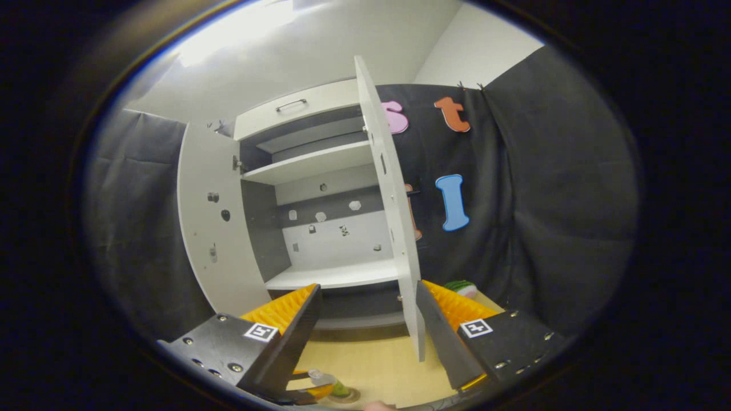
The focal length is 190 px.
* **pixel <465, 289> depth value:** 62.5 centimeters.
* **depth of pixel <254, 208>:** 57.1 centimeters.
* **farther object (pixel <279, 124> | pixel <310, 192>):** Pixel <310, 192>.
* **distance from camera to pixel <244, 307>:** 36.6 centimeters.
